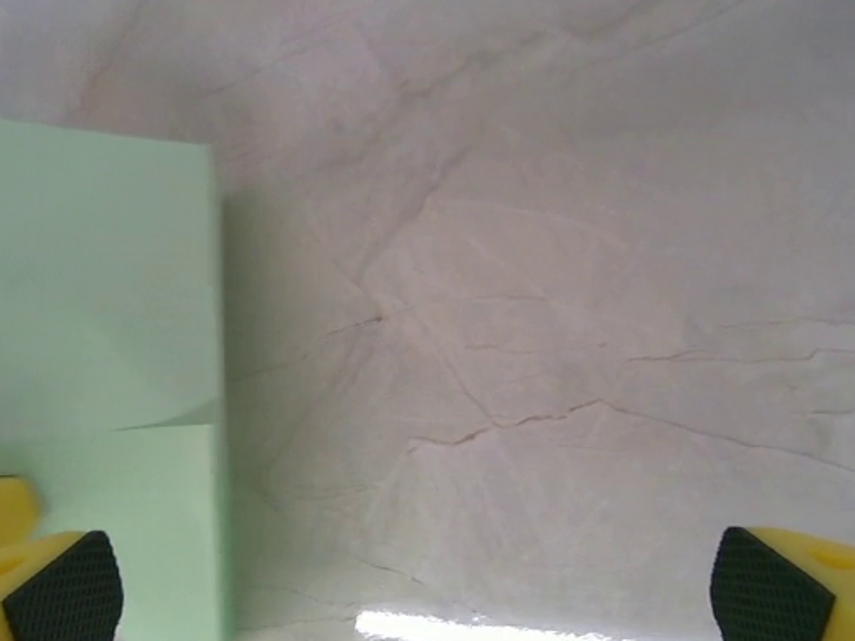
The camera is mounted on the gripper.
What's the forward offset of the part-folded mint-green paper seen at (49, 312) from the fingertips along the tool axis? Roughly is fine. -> ~5 inches.
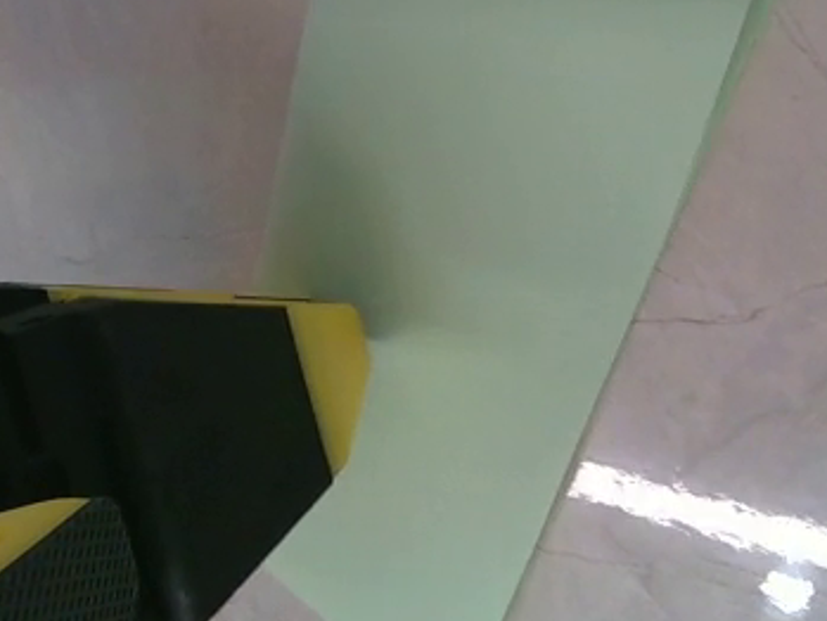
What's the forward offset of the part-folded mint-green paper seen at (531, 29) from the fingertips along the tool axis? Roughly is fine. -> ~4 inches.
